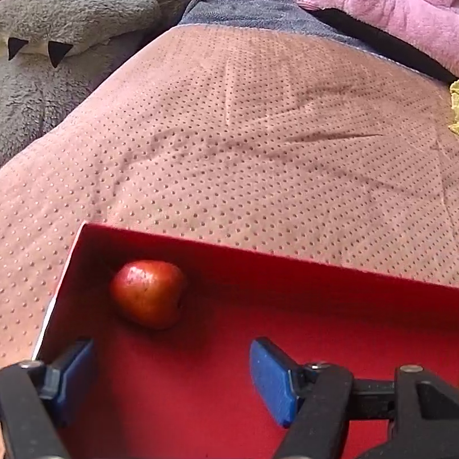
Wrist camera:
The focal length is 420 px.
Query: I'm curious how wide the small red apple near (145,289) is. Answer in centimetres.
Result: 3.0 centimetres.
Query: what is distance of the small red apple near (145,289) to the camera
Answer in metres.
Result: 0.170 metres.
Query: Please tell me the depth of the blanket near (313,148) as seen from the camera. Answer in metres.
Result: 0.303 metres.
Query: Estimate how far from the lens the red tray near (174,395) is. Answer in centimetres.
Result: 16.7 centimetres.
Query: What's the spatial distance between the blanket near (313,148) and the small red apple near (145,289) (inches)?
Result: 7.8 inches.
